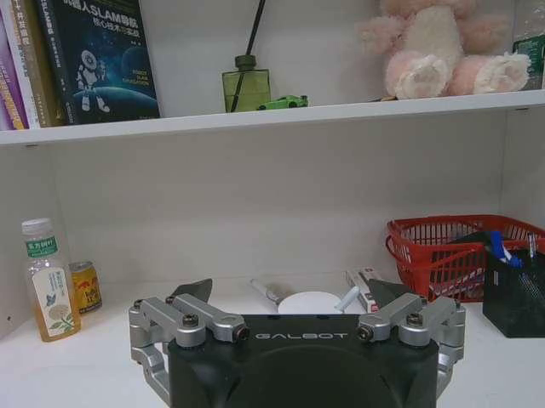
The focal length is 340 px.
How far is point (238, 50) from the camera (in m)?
0.658
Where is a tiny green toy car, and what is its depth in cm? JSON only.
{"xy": [290, 101], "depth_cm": 50.6}
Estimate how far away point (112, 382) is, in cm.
44.7
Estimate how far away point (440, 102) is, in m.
0.443
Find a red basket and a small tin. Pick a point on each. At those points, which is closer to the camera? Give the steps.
Red basket: pixel (438, 268), depth ≈ 56.1 cm
Small tin: pixel (83, 272), depth ≈ 63.3 cm
Depths: 56.1 < 63.3
Closer to the camera: red basket
